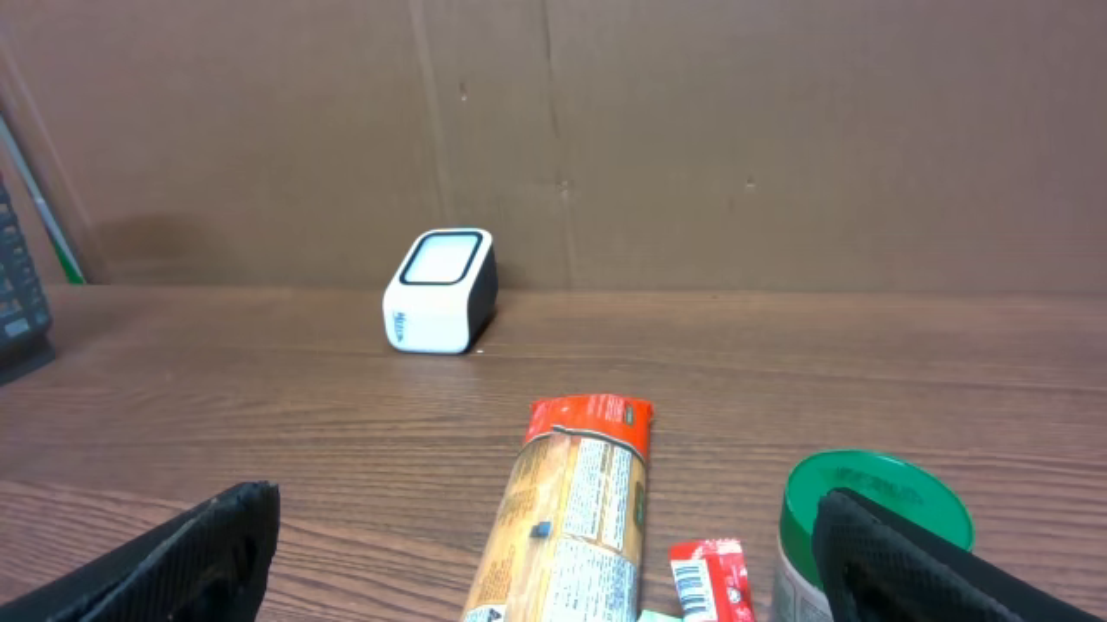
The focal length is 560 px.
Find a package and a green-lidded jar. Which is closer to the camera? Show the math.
Package: pixel (563, 550), depth: about 27.4 cm
Green-lidded jar: pixel (874, 474), depth: about 23.2 cm
Compare the depths: 23.2 < 27.4
Answer: green-lidded jar
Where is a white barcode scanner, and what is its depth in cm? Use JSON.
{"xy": [440, 294], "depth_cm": 52.5}
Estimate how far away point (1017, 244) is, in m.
0.509
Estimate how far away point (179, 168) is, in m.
0.755
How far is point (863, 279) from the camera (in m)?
0.560
